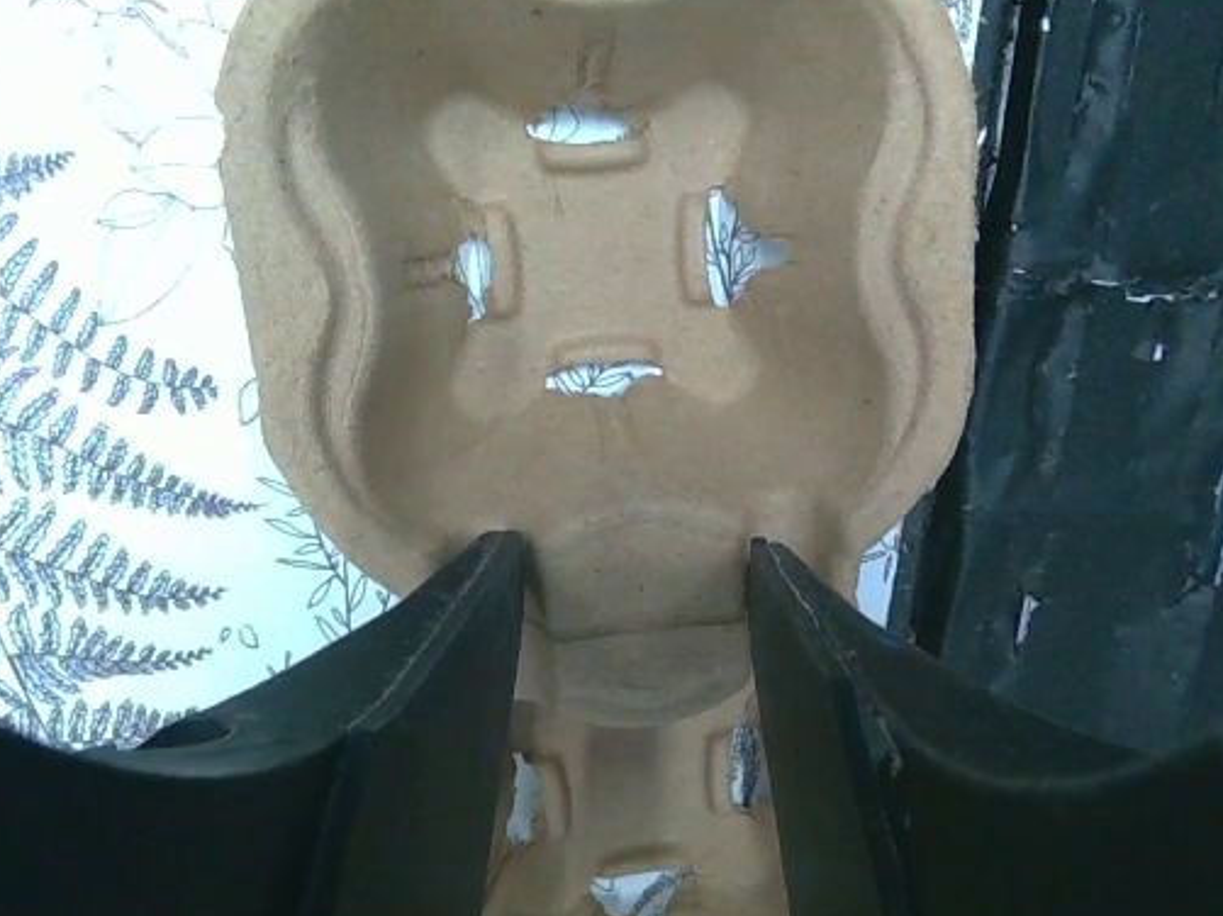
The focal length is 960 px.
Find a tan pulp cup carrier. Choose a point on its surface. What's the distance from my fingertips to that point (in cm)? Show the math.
Where the fingertips would meet: pixel (634, 560), depth ≈ 14.9 cm
Tan pulp cup carrier: pixel (719, 3), depth ≈ 13.9 cm
Ahead = object depth - fingertip depth = 13.9 - 14.9 = -1.0 cm
Right of the fingertips ≈ 1.3 cm
Down from the fingertips ≈ -8.3 cm
Straight-line distance = √(ahead² + right² + down²) = √((-1.0)² + 1.3² + (-8.3)²) = 8.5 cm
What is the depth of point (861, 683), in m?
0.088
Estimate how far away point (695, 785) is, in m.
0.201
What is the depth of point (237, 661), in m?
0.183
